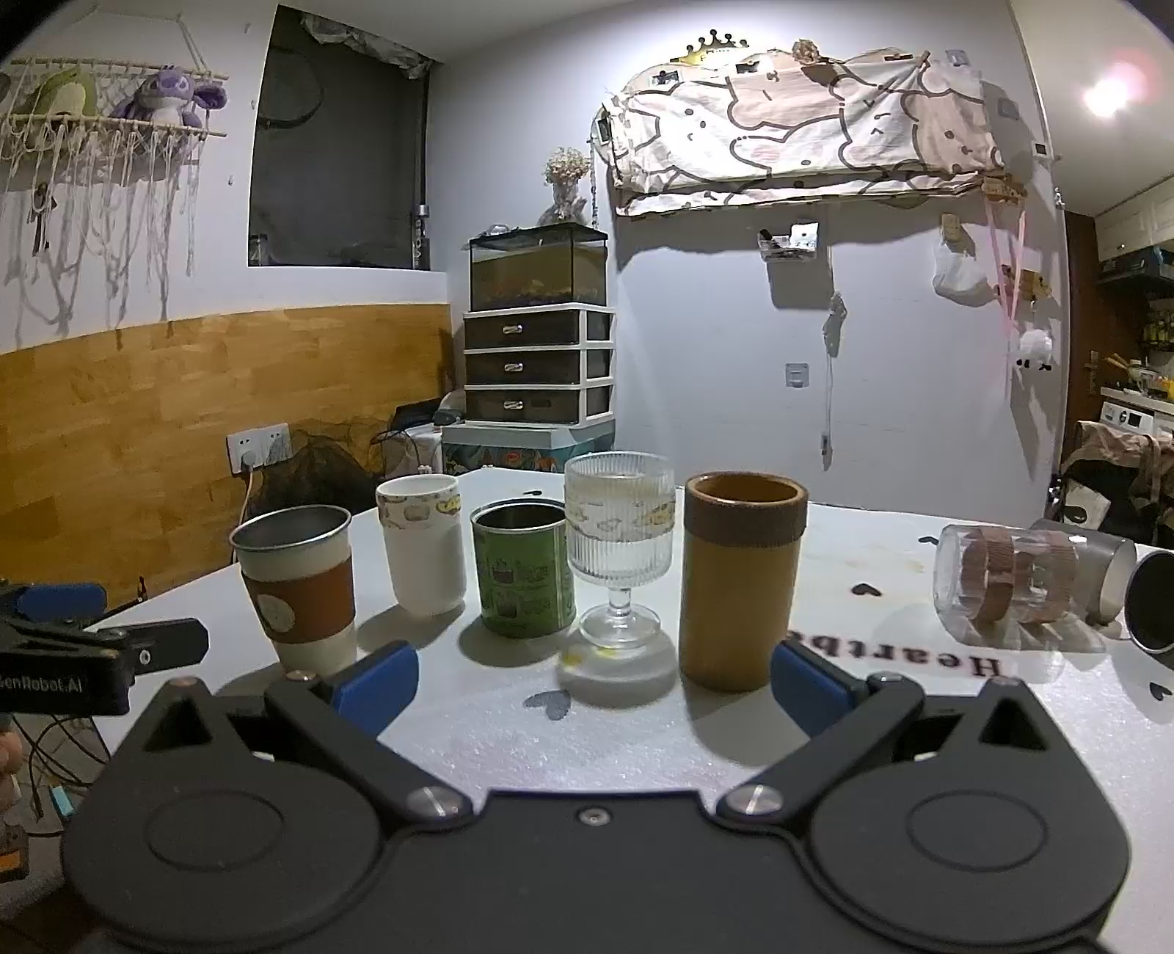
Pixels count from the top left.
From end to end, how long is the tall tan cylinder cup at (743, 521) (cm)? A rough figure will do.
That's around 13 centimeters.

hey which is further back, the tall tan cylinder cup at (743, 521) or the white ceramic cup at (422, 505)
The white ceramic cup is the more distant one.

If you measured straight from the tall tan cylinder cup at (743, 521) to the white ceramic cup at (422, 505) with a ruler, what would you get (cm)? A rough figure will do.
22 centimeters

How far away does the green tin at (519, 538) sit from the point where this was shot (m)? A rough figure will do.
It's 0.36 meters away.

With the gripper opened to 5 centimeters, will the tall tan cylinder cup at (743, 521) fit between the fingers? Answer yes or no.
No

